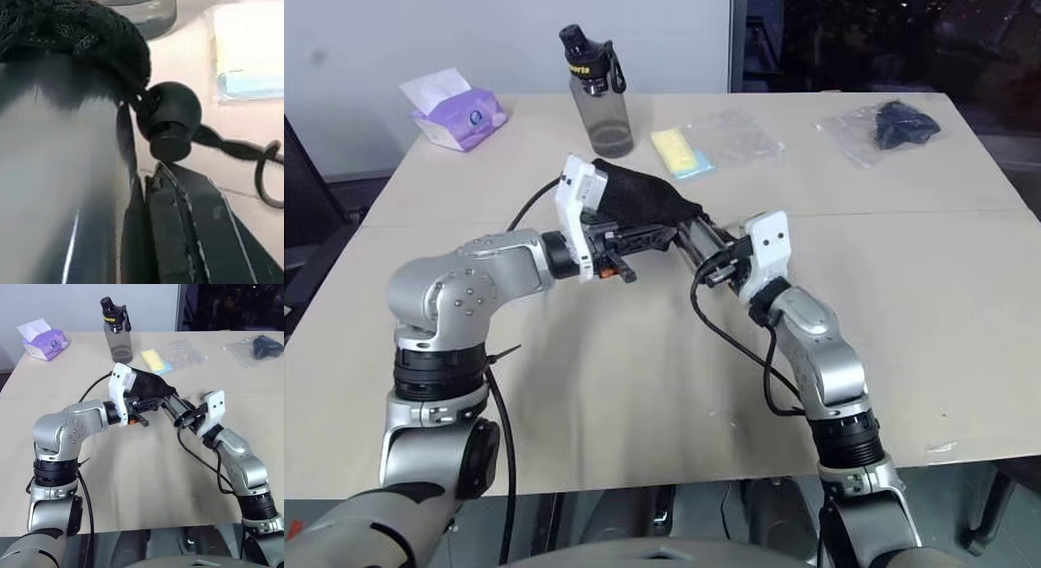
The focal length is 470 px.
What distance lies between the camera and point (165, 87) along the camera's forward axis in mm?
117

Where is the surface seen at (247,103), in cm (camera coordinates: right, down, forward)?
(6.8, -2.5, 31.5)

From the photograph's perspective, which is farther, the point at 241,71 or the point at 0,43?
the point at 241,71

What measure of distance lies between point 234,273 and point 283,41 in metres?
0.313

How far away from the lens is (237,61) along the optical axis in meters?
0.337

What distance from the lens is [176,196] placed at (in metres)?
0.076

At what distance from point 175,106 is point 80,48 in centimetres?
3.0

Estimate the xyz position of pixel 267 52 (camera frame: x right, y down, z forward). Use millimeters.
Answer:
(88, -63, 340)

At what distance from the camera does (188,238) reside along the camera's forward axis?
67 millimetres

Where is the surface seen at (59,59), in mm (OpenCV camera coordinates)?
(-16, -16, 89)

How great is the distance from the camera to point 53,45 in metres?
0.092

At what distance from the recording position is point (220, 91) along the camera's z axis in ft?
1.083

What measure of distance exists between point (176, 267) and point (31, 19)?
5.6cm

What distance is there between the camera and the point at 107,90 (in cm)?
9.2

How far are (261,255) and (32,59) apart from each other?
51 mm

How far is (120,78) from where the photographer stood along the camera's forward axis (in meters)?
0.101

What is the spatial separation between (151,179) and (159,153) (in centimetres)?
2.9

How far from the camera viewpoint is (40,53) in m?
0.088

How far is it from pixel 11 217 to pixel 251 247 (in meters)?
0.033
